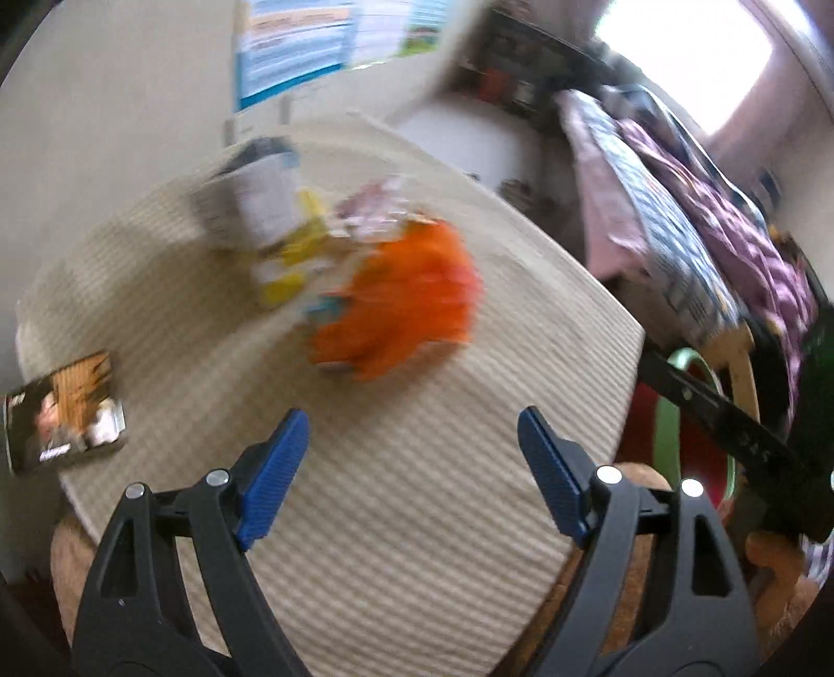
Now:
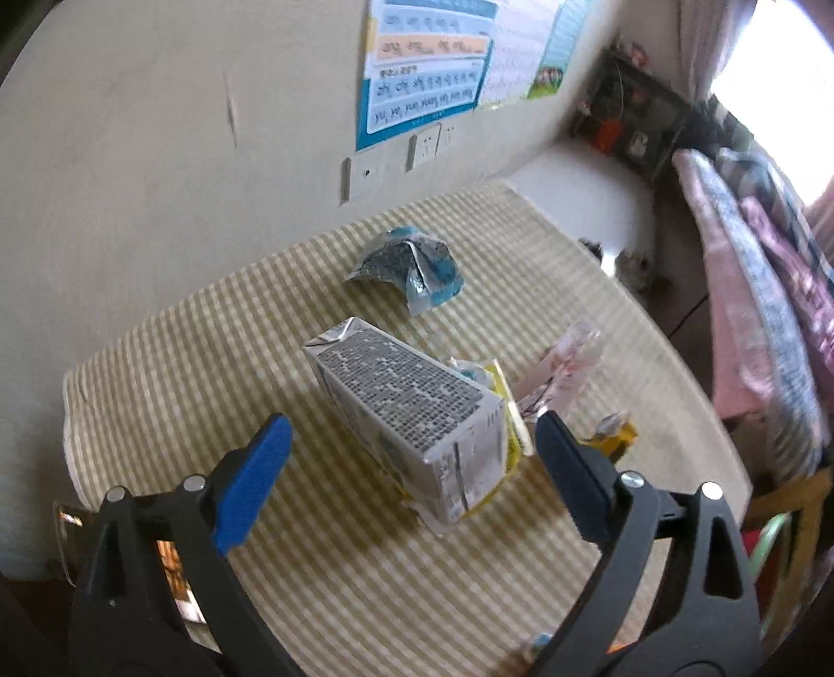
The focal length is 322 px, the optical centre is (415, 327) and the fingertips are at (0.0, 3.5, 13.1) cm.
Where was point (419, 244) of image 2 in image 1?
[262, 141]
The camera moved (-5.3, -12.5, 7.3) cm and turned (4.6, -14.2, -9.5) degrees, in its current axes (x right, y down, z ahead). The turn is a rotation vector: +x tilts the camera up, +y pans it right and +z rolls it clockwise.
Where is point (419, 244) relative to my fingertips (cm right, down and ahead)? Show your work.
In image 1: (262, 141)
Lens distortion: too large to triangulate
Depth ≈ 22.9 cm
Right of the camera = (x − centre x) × depth / focal length = (419 − 415) × 22.9 / 322 = 0.3 cm
Down from the camera = (y − centre y) × depth / focal length = (244 − 327) × 22.9 / 322 = -5.9 cm
From the fingertips = (right, down, depth) − fingertips = (0.3, -5.9, 22.9) − (0.0, 3.5, 13.1) = (0.3, -9.4, 9.8) cm
Between the fingers? no
